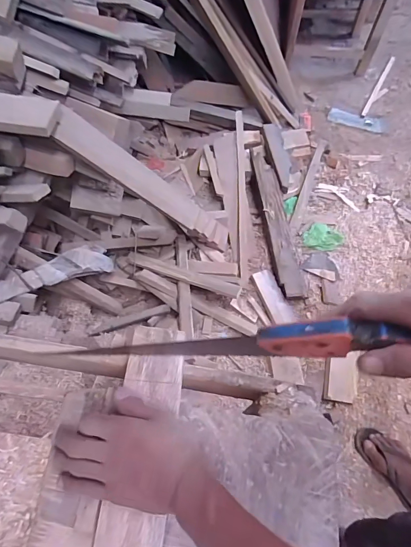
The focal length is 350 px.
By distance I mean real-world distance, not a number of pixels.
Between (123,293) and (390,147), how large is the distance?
1466 millimetres

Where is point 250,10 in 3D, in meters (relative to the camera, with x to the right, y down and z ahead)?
(0.164, -0.959, 1.310)

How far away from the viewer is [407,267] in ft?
4.57

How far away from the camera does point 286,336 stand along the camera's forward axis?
0.30 metres

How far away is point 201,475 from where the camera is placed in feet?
1.15

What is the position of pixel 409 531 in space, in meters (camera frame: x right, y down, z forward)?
(0.330, 0.418, 0.558)

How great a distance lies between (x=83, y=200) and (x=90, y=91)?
0.31 metres

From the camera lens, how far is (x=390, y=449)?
108.2 cm

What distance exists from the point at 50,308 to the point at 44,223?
0.27 meters

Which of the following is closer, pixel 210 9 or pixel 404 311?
pixel 404 311

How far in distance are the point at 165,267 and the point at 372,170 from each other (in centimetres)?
114.3

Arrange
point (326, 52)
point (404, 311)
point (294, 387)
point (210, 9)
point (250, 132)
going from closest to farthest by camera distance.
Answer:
point (404, 311) < point (294, 387) < point (210, 9) < point (250, 132) < point (326, 52)

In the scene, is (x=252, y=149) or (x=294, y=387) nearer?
(x=294, y=387)

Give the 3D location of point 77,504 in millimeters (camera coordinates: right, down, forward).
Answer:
(-147, 268, 404)

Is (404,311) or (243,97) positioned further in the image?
(243,97)

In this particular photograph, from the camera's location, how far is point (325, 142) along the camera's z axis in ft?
5.39

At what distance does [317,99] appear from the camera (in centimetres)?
184.9

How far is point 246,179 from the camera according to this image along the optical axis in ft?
4.68

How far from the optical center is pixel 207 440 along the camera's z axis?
0.45 metres

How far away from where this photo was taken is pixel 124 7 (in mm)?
1045

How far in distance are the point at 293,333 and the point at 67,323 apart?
96.9cm

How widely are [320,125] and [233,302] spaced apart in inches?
45.14

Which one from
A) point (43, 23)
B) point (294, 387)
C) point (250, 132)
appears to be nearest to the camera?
point (294, 387)
